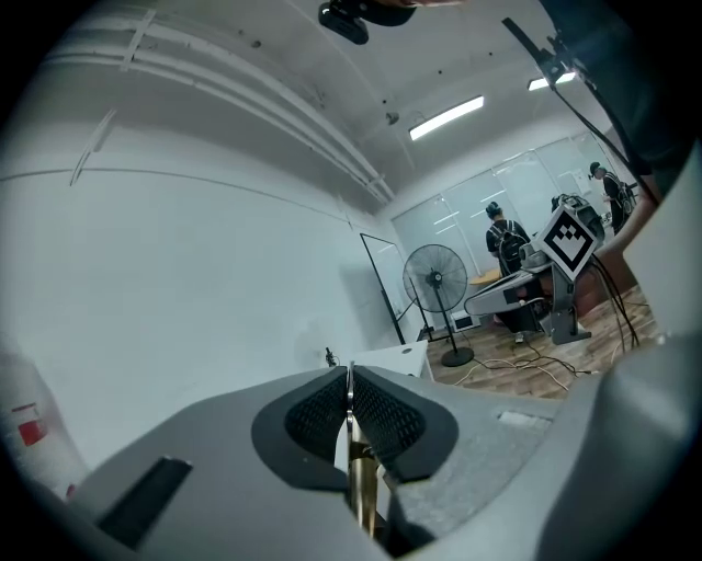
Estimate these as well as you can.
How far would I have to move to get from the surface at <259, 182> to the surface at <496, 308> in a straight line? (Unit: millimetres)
1623 mm
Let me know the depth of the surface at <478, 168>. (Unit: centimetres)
222.6 cm
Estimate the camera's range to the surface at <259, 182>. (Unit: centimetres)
115.7 cm
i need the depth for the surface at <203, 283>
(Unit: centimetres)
64.5 cm
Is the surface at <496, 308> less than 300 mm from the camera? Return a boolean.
True
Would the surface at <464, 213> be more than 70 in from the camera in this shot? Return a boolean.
True
